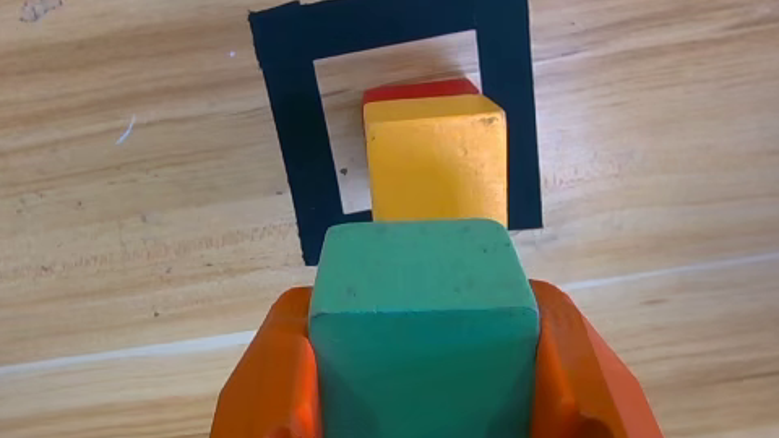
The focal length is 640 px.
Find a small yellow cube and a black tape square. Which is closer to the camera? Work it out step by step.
Small yellow cube: pixel (432, 161), depth ≈ 17.6 cm
Black tape square: pixel (286, 120), depth ≈ 25.2 cm
Comparison: 17.6 < 25.2
Closer: small yellow cube
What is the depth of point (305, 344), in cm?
11.7
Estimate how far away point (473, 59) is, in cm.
24.3
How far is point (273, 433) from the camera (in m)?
0.097
